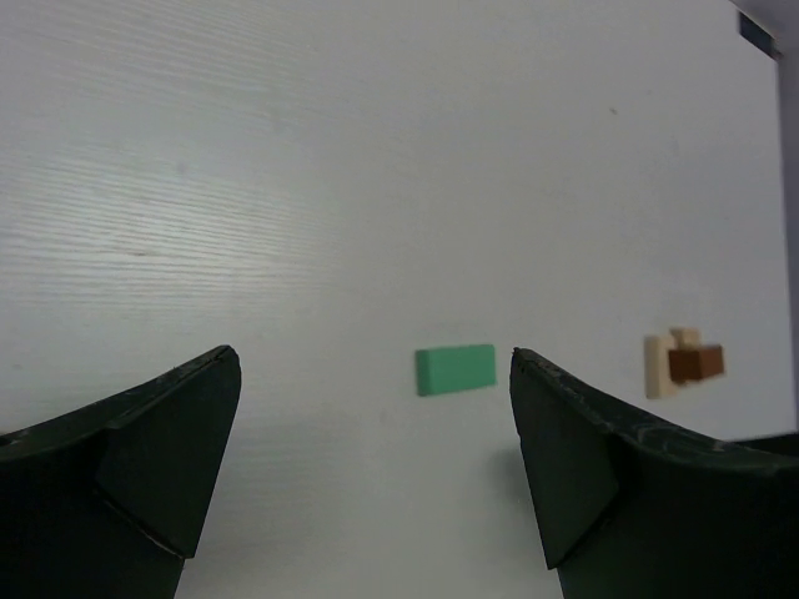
To slide the green block at (467, 367) away from the brown block at (692, 365), which way should I push it, right or left, from the camera's view?
Answer: Left
If the brown block at (692, 365) is towed to the left on screen, is it being pulled toward the green block at (467, 367)?
Answer: Yes
Of the two upright gridlines in a rule-of-thirds overlay, which one, right or left, is closer to the light tan block at (662, 386)?
Answer: Right
